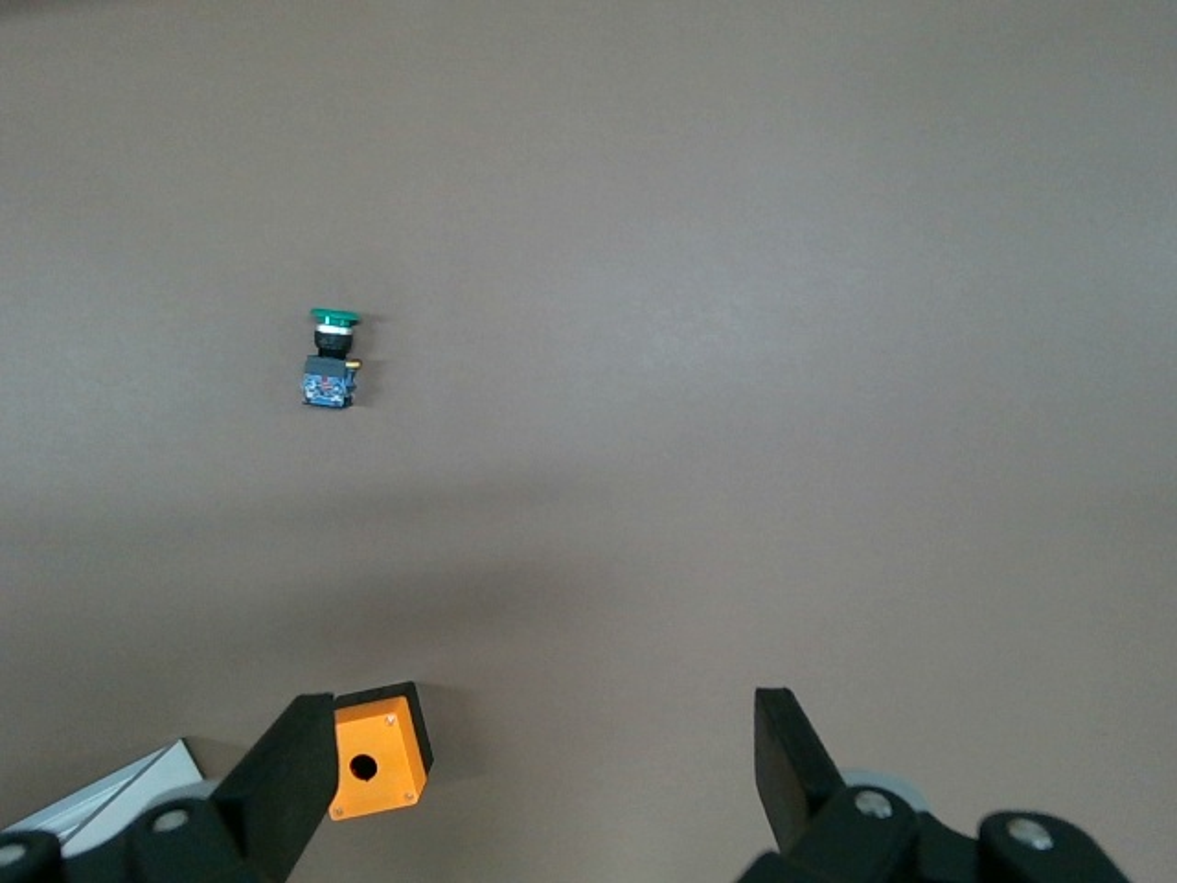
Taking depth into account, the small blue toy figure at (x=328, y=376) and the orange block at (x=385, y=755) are 306 mm apart.
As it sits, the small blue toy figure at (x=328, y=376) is 29 mm tall.
